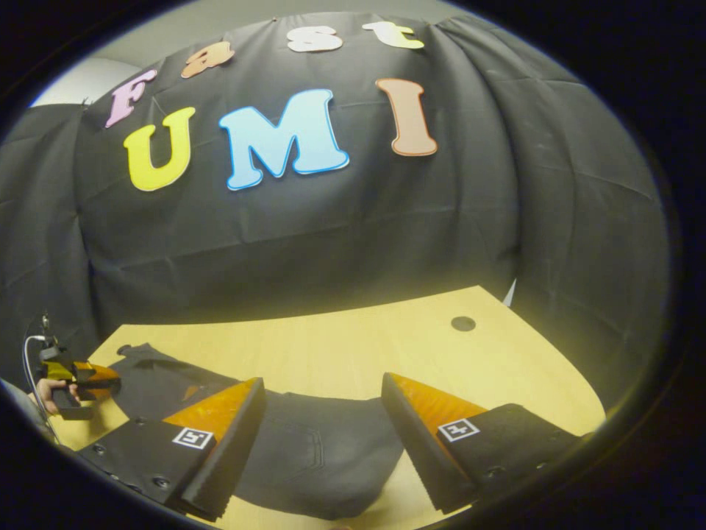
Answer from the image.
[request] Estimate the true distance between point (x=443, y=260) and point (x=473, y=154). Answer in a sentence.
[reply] The distance separating point (x=443, y=260) and point (x=473, y=154) is roughly 39.8 cm.
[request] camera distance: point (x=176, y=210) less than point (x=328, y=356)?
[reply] no
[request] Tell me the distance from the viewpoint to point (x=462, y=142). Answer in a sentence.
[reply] The distance between the lens and point (x=462, y=142) is 57.4 cm.
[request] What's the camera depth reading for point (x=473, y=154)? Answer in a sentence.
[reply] The z-distance from the camera to point (x=473, y=154) is 58.5 cm.
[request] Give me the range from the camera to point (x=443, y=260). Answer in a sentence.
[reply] The camera sees point (x=443, y=260) at a depth of 69.8 cm.
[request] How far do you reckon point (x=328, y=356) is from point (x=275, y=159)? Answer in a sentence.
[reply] As the crow flies, point (x=328, y=356) to point (x=275, y=159) is 55.0 cm.
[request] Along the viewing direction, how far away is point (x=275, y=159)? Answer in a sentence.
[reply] The distance from the camera to point (x=275, y=159) is 54.1 cm.
